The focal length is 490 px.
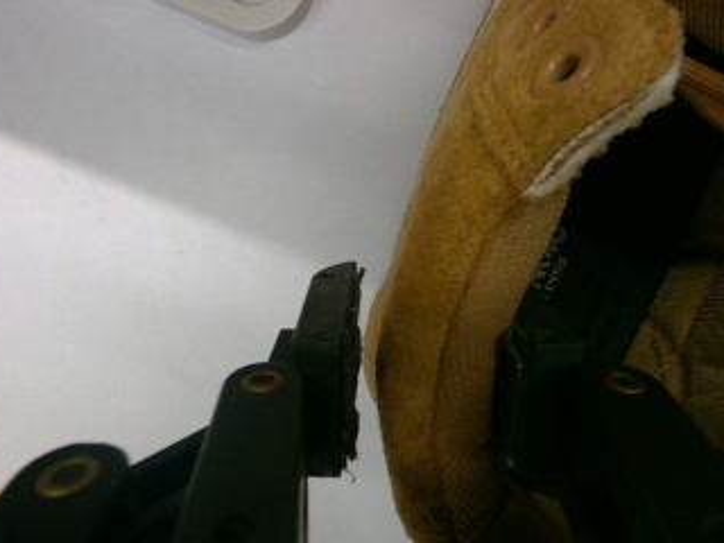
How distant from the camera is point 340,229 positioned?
212 millimetres

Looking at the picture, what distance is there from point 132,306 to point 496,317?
0.619 feet

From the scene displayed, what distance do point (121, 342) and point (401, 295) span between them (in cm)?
18.7

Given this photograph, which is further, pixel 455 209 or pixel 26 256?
pixel 26 256

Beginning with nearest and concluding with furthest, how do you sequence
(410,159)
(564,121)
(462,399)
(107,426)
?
(564,121) → (462,399) → (410,159) → (107,426)

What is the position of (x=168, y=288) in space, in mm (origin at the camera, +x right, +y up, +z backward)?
(-85, -7, -219)

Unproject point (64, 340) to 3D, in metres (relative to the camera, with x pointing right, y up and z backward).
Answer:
(-0.135, -0.031, -0.225)

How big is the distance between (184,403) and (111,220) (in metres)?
0.088

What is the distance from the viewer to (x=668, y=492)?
0.051 meters

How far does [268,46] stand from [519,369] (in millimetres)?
176

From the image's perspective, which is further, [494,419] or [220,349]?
[220,349]

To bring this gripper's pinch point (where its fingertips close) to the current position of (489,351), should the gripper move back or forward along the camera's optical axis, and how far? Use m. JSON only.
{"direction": "back", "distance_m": 0.031}

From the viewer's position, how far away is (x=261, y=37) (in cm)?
19.7

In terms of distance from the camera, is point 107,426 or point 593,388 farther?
point 107,426

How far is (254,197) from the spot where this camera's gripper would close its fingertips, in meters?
0.120

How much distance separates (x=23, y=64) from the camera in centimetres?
20.7

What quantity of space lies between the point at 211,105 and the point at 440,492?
0.590ft

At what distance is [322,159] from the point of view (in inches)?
8.16

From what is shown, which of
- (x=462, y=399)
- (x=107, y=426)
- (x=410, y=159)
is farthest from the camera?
(x=107, y=426)

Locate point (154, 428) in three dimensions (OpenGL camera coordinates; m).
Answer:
(-0.096, -0.073, -0.229)

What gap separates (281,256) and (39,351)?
121mm

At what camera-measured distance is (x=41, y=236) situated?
21.8cm

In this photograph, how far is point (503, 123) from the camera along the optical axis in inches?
2.62

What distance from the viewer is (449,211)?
2.84 inches

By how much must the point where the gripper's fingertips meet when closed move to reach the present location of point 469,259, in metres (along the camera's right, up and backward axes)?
(0.004, 0.008, 0.041)

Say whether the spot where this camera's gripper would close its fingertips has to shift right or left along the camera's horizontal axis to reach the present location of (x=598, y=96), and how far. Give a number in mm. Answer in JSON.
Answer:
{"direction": "right", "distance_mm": 17}

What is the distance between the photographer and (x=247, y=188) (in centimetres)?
21.1
